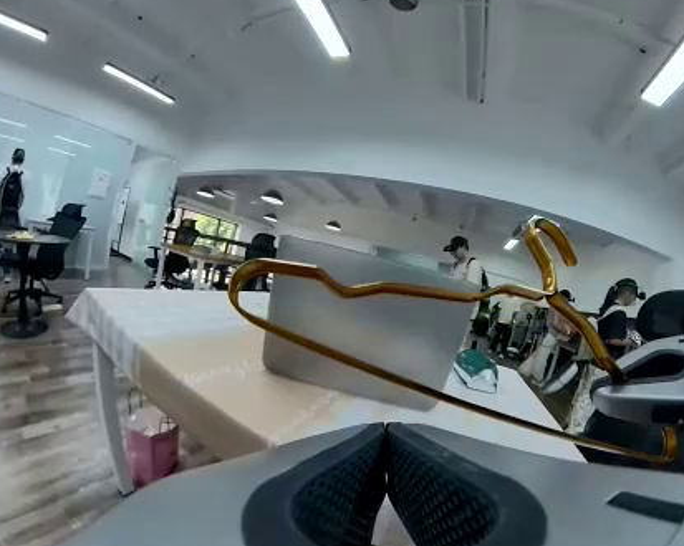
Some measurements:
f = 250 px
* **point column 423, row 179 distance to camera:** 3.13 meters.
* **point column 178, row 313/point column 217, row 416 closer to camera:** Point column 217, row 416.
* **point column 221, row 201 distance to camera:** 6.12 meters.
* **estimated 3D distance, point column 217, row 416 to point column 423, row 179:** 3.40 meters.
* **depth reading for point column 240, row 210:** 6.43 meters.
